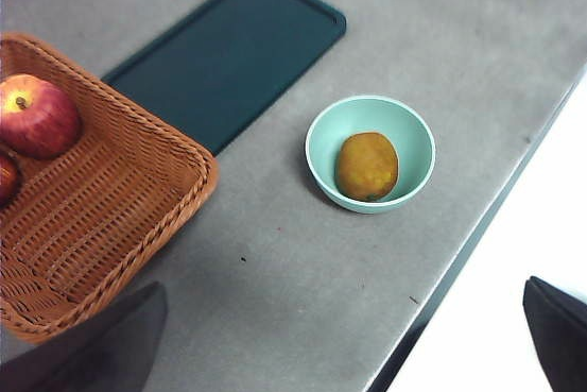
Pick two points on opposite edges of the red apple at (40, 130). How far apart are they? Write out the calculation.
Actual size ≈ 7.3 cm
Endpoints: (40, 80), (40, 158)
Size in the image = 158 - 80 = 78 px
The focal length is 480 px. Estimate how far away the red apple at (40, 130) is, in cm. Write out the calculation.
Distance = focal length × actual size / size in the image = 480 × 7.3 / 78 = 44.9 cm
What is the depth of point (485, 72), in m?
0.569
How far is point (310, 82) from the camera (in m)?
0.552
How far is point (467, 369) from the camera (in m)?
0.403
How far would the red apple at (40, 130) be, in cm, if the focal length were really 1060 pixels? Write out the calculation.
Distance = focal length × actual size / size in the image = 1060 × 7.3 / 78 = 99.2 cm
